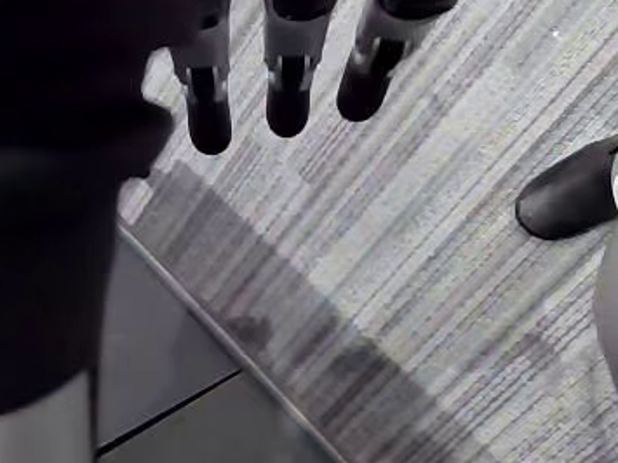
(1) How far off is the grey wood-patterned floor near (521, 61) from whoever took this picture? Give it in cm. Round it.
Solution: Somewhere near 59 cm.
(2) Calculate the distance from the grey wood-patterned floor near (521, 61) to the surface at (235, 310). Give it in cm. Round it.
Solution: Straight line: 44 cm.
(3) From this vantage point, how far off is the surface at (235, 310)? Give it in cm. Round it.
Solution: It's roughly 70 cm from the lens.
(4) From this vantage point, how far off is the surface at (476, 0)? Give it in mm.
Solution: I'd say 596 mm.
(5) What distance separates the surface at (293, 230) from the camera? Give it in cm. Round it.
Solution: Looks like 68 cm.
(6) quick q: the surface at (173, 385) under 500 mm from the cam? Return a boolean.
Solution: True
